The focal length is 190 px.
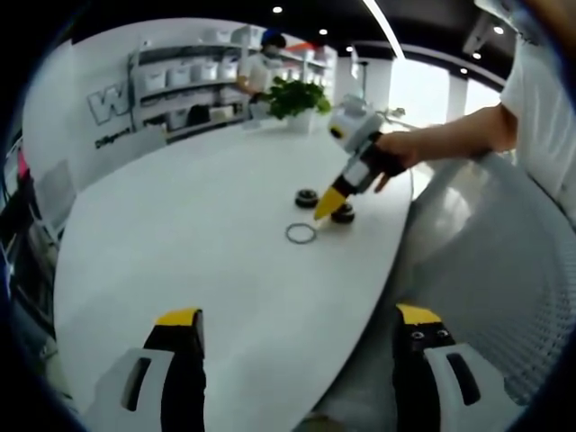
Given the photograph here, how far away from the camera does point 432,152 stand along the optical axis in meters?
0.228

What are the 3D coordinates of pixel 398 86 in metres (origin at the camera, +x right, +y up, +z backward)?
(2.699, 3.464, -3.510)

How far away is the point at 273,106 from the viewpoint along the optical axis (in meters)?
0.834

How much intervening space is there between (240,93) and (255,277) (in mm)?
3227

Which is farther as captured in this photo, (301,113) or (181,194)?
(301,113)

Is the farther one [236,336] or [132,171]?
[132,171]

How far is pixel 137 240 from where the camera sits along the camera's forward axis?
0.257 metres

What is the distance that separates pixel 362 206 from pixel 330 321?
9.17 inches

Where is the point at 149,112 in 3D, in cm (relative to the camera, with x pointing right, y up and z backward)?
(-186.8, 138.9, -164.4)

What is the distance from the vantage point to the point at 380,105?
4.068m

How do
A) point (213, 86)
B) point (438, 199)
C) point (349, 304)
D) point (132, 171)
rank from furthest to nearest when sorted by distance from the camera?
point (213, 86) > point (132, 171) > point (438, 199) > point (349, 304)

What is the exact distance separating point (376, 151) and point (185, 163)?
0.608 metres

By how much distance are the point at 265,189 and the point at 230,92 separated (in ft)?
9.680

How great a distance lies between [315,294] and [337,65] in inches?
230.88

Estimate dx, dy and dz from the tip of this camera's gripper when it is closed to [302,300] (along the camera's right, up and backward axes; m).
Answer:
(0.006, -0.028, -0.078)

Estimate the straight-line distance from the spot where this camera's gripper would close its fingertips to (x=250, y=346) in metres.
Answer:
0.083

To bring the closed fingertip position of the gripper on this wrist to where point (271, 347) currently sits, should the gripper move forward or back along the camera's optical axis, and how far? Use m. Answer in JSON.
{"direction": "forward", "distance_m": 0.034}

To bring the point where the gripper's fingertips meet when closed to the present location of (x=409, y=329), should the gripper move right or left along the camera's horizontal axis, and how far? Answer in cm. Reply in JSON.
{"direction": "right", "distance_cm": 5.3}

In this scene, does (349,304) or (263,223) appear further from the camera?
(263,223)

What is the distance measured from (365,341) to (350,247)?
13.3cm

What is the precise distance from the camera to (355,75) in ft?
5.259

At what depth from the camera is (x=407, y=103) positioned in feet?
11.795

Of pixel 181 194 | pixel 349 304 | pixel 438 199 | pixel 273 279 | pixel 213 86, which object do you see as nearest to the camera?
pixel 349 304

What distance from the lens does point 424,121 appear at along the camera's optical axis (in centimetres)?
354.7

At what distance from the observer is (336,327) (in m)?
0.167

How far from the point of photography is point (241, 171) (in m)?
0.480

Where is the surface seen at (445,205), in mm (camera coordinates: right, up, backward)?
(256, 25, -250)
